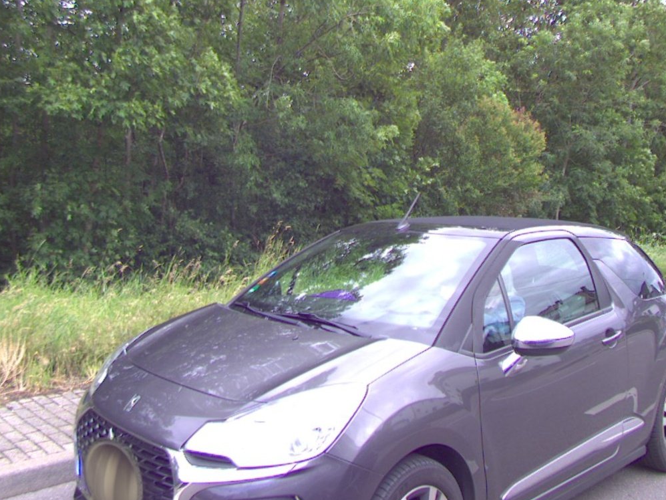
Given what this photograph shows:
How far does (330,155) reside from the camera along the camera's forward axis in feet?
47.3

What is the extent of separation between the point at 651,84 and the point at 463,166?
36.6ft

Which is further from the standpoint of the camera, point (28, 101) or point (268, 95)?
point (268, 95)

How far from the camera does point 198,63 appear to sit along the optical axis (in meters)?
11.0

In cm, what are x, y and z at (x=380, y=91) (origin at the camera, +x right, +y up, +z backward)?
(97, 321, -1394)

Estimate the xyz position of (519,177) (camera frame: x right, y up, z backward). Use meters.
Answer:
(4.66, 1.79, -17.13)

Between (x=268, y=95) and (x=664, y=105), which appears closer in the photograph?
(x=268, y=95)

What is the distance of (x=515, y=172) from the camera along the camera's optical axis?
17097 mm

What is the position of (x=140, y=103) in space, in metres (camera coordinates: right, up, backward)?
(-3.03, 2.22, -10.08)

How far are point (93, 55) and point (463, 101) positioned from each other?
1074 cm

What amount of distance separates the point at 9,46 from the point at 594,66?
58.0 ft

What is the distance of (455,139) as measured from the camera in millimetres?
17072

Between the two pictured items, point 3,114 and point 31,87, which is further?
point 3,114

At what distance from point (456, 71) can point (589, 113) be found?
8378 mm

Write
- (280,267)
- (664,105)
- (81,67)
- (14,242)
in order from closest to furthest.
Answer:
(280,267)
(81,67)
(14,242)
(664,105)

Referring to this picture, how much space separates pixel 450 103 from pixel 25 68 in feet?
35.8

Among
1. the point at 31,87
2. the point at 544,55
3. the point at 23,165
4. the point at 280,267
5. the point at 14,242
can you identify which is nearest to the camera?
the point at 280,267

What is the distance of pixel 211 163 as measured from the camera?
14.0m

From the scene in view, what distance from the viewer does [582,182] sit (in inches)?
873

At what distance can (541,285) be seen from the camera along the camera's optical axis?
13.7 ft

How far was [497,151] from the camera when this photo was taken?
56.4 feet

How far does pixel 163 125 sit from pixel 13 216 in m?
3.67

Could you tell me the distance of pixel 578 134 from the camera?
22262 millimetres
